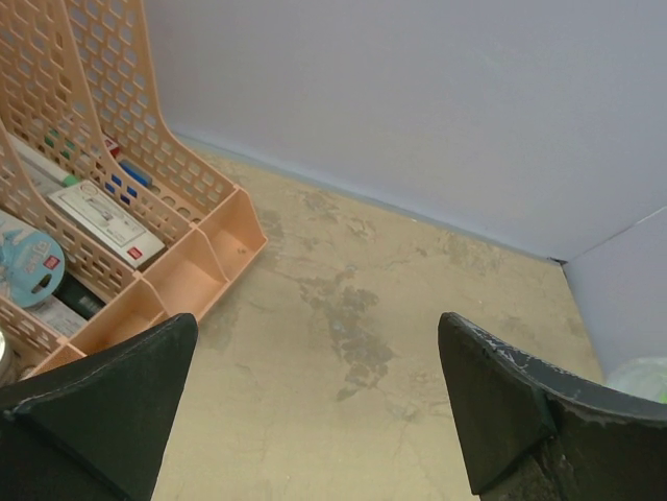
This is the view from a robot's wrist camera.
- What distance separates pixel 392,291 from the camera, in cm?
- 62.9 cm
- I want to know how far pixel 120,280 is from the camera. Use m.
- 0.393 m
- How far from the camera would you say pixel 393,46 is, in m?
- 0.516 m
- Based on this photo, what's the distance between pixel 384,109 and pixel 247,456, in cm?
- 48.4 cm
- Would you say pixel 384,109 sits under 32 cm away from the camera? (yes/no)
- no
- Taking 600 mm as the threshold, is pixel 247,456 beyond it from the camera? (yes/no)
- no
